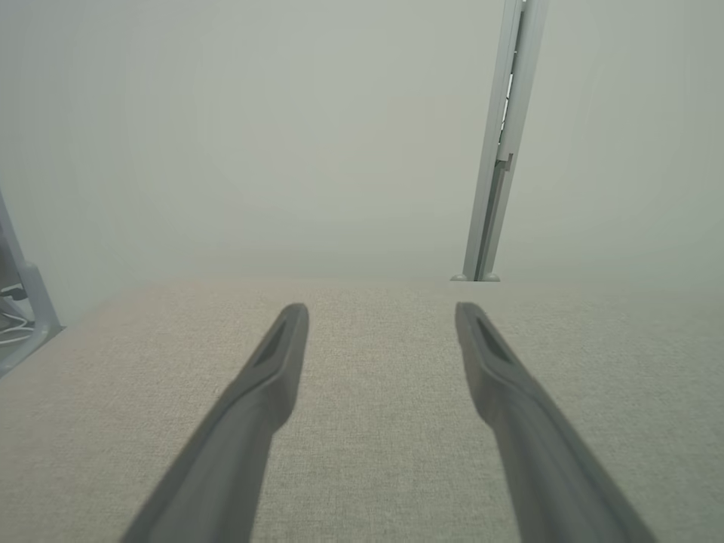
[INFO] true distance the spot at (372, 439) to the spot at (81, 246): 33.5 inches
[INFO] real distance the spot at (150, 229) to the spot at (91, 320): 17.5 inches
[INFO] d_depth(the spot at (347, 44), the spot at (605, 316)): 10.0 inches
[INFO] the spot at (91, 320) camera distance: 15.8 inches
